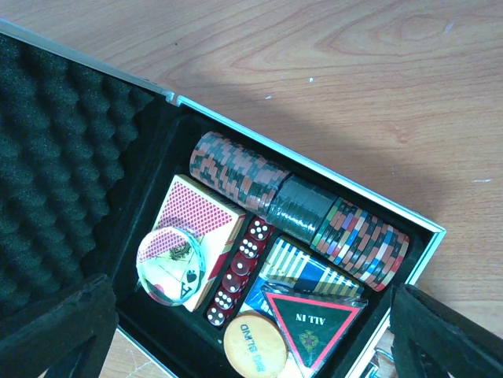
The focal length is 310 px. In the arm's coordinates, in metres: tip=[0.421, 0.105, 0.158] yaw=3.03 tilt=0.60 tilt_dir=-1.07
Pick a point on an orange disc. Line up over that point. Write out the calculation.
Orange disc: at (255, 346)
Where the gripper would land: (317, 239)
Offset right in the picture ≈ -0.046 m
Offset up in the picture ≈ -0.081 m
Picture right, in the arm's axes = (cos(yaw), sin(yaw)) = (cos(3.03), sin(3.03)) = (-0.994, 0.111)
Picture up, in the arm's axes = (-sin(yaw), cos(yaw)) = (-0.111, -0.994)
Move = offset right × picture right + offset up × picture up = -0.046 × (-0.994, 0.111) + (-0.081) × (-0.111, -0.994) = (0.055, 0.075) m
Goal = tip + move = (0.421, 0.105) + (0.055, 0.075) = (0.476, 0.180) m
Length of the move = √(0.055² + 0.075²) = 0.093 m
Lined up already (within 0.02 m)? 0.093 ≥ 0.02, so no
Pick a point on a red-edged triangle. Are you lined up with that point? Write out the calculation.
Red-edged triangle: at (314, 323)
Where the gripper would land: (317, 239)
Offset right in the picture ≈ -0.003 m
Offset up in the picture ≈ -0.055 m
Picture right, in the arm's axes = (cos(yaw), sin(yaw)) = (cos(3.03), sin(3.03)) = (-0.994, 0.111)
Picture up, in the arm's axes = (-sin(yaw), cos(yaw)) = (-0.111, -0.994)
Move = offset right × picture right + offset up × picture up = -0.003 × (-0.994, 0.111) + (-0.055) × (-0.111, -0.994) = (0.009, 0.054) m
Goal = tip + move = (0.421, 0.105) + (0.009, 0.054) = (0.430, 0.159) m
Length of the move = √(0.009² + 0.054²) = 0.055 m
Lined up (within 0.02 m)? 0.055 ≥ 0.02, so no
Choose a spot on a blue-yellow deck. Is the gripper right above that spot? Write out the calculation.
Blue-yellow deck: at (302, 272)
Where the gripper would land: (317, 239)
Offset right in the picture ≈ -0.012 m
Offset up in the picture ≈ -0.025 m
Picture right, in the arm's axes = (cos(yaw), sin(yaw)) = (cos(3.03), sin(3.03)) = (-0.994, 0.111)
Picture up, in the arm's axes = (-sin(yaw), cos(yaw)) = (-0.111, -0.994)
Move = offset right × picture right + offset up × picture up = -0.012 × (-0.994, 0.111) + (-0.025) × (-0.111, -0.994) = (0.015, 0.024) m
Goal = tip + move = (0.421, 0.105) + (0.015, 0.024) = (0.436, 0.129) m
Length of the move = √(0.015² + 0.024²) = 0.028 m
Lined up (within 0.02 m)? 0.028 ≥ 0.02, so no
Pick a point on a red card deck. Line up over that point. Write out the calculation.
Red card deck: at (200, 224)
Where the gripper would land: (317, 239)
Offset right in the picture ≈ -0.091 m
Offset up in the picture ≈ 0.005 m
Picture right, in the arm's axes = (cos(yaw), sin(yaw)) = (cos(3.03), sin(3.03)) = (-0.994, 0.111)
Picture up, in the arm's axes = (-sin(yaw), cos(yaw)) = (-0.111, -0.994)
Move = offset right × picture right + offset up × picture up = -0.091 × (-0.994, 0.111) + 0.005 × (-0.111, -0.994) = (0.090, -0.015) m
Goal = tip + move = (0.421, 0.105) + (0.090, -0.015) = (0.511, 0.090) m
Length of the move = √(0.090² + (-0.015)²) = 0.091 m
Lined up already (within 0.02 m)? 0.091 ≥ 0.02, so no
